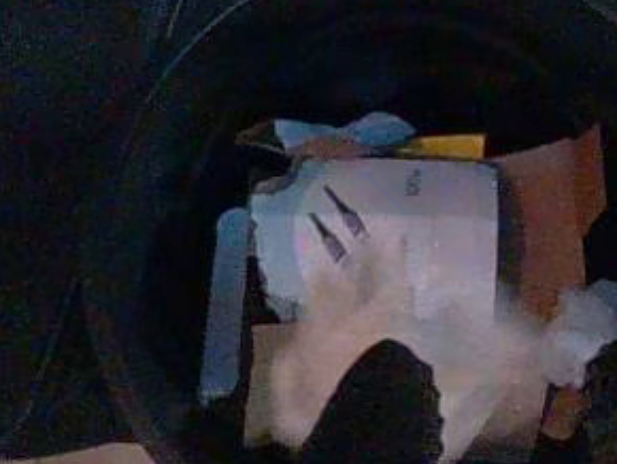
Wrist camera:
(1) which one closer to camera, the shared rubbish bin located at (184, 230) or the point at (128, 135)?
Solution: The point at (128, 135).
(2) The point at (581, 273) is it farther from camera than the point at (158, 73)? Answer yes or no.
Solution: Yes.
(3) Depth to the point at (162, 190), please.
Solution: Around 378 mm.
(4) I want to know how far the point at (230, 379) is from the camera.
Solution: Around 399 mm.
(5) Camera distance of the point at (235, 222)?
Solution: Around 421 mm.
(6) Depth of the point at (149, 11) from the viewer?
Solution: Around 379 mm.
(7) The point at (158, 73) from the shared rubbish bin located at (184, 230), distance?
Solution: Around 86 mm.
